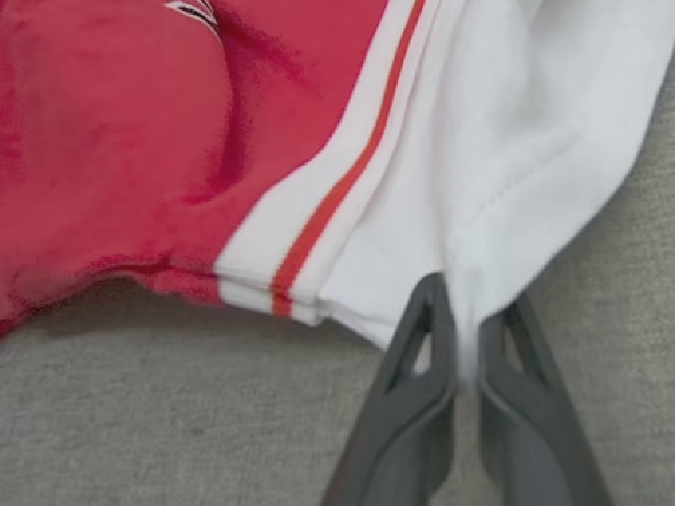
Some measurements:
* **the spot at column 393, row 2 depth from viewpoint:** 167 mm
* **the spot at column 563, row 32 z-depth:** 144 mm
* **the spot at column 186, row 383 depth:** 146 mm
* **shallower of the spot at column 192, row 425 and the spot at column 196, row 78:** The spot at column 192, row 425
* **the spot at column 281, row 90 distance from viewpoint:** 171 mm
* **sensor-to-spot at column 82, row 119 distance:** 155 mm
